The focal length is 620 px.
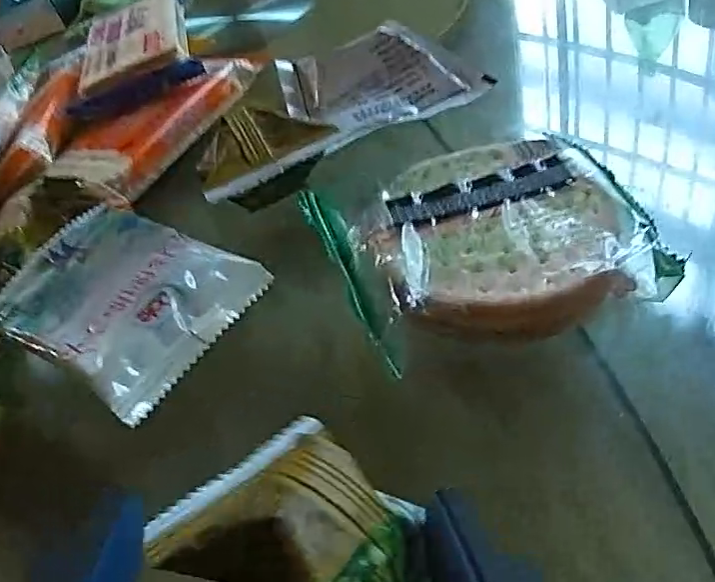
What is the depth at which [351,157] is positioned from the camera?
288 millimetres

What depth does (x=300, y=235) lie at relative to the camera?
0.845ft

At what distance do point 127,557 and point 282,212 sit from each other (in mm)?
200

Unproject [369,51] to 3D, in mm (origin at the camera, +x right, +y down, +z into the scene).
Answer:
(8, -106, 259)

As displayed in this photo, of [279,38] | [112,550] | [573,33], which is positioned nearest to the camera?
[112,550]

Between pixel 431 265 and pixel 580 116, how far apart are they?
0.15m

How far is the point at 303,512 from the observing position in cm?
10.1

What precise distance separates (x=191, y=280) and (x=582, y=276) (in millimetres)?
116

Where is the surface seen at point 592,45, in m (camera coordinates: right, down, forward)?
(0.133, -0.138, 0.307)

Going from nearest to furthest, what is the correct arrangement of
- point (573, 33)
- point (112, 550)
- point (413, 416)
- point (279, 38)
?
point (112, 550)
point (413, 416)
point (573, 33)
point (279, 38)

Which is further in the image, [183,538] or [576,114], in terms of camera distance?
[576,114]

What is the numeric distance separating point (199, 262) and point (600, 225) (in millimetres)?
123

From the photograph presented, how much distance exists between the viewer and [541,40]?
31.7 cm

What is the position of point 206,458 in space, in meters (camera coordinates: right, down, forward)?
(-0.049, 0.054, 0.191)

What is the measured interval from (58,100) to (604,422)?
0.29 metres

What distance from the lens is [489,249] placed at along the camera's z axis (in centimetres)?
16.7

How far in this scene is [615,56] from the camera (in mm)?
297

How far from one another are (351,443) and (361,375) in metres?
0.03

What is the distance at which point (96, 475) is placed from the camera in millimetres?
194

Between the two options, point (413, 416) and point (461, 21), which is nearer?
point (413, 416)

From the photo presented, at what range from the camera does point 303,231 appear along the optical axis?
25.9cm

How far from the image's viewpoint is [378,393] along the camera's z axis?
0.640ft
